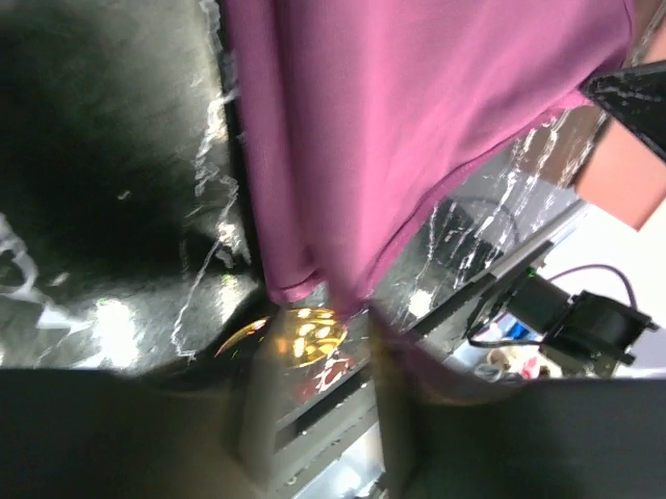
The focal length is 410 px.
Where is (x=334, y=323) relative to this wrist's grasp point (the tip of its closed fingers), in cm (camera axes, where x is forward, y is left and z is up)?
(2.2, -0.2, -1.0)

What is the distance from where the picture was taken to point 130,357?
12.4 cm

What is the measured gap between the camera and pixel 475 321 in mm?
468

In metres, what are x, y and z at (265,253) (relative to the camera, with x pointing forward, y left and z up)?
(0.135, 0.023, 0.000)

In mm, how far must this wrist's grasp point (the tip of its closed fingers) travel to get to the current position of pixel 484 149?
120

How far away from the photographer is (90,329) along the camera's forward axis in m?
0.108

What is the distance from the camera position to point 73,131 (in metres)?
0.078

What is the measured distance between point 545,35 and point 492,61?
0.156 ft

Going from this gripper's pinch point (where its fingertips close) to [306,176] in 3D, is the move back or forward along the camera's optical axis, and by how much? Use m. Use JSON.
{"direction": "back", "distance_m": 0.034}

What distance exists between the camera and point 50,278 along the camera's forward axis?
92mm

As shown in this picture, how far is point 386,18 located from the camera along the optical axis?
0.110 m

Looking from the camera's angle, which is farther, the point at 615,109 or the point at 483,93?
the point at 615,109

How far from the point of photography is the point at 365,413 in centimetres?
37.1

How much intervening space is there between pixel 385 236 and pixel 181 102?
0.101 meters

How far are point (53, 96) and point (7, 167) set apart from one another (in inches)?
0.63

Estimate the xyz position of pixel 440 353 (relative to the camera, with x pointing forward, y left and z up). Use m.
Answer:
(0.466, -0.122, -0.116)

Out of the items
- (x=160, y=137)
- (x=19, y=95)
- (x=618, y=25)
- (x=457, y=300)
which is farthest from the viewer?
(x=457, y=300)

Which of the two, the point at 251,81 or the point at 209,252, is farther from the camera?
the point at 209,252

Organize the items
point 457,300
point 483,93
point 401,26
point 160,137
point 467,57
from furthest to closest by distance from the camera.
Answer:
1. point 457,300
2. point 483,93
3. point 467,57
4. point 401,26
5. point 160,137

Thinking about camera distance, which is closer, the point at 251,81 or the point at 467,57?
the point at 251,81

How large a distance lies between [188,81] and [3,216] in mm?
46

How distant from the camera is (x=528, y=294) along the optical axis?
1.628 ft

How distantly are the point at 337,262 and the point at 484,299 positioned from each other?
357 millimetres

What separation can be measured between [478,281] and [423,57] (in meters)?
0.334

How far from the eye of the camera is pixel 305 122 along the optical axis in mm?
104

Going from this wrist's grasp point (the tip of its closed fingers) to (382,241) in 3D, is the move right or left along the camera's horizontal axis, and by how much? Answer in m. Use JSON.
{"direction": "right", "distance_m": 0.022}

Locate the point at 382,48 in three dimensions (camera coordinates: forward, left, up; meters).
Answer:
(0.111, -0.013, 0.057)
